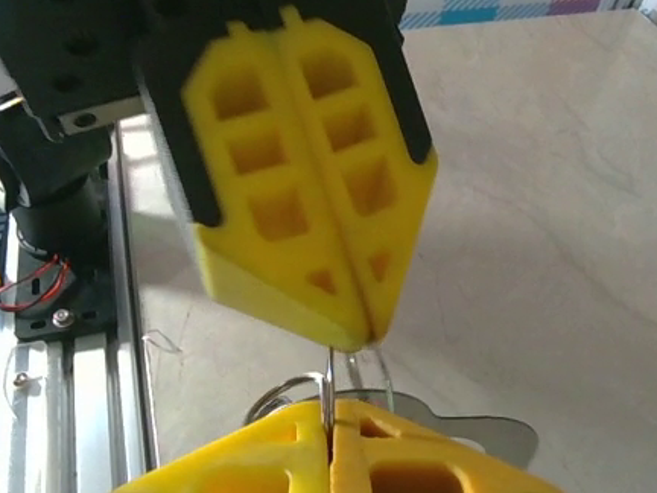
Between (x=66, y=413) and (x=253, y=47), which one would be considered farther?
(x=66, y=413)

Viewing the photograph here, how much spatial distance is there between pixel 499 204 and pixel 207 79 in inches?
18.87

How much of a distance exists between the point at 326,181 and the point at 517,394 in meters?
0.364

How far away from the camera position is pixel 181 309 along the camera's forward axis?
0.453 meters

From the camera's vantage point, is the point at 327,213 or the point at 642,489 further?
the point at 642,489

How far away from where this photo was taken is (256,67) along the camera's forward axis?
0.110 m

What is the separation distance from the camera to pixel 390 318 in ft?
0.377

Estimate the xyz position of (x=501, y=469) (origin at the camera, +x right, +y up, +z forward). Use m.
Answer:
(0.020, -0.026, 0.071)

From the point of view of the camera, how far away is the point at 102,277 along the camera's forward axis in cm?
45.8

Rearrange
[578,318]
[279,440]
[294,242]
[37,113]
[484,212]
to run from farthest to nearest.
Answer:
1. [484,212]
2. [578,318]
3. [37,113]
4. [294,242]
5. [279,440]

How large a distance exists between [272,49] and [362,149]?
26mm

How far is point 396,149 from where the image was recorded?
0.116m

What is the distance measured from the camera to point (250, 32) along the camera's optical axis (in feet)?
0.364

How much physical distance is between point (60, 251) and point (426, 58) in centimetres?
46.6

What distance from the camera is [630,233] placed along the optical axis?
540mm

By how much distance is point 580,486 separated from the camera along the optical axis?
0.393 metres

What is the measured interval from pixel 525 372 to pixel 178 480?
1.345 feet

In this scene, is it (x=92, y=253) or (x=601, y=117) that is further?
(x=601, y=117)

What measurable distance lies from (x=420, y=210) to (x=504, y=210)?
0.453 metres

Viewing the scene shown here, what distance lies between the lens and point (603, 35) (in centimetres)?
76.8

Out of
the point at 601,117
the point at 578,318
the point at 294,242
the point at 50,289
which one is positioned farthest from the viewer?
the point at 601,117

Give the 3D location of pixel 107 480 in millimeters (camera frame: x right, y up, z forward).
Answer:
(-136, -143, 372)

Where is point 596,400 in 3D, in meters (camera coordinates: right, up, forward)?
(0.191, -0.109, 0.432)
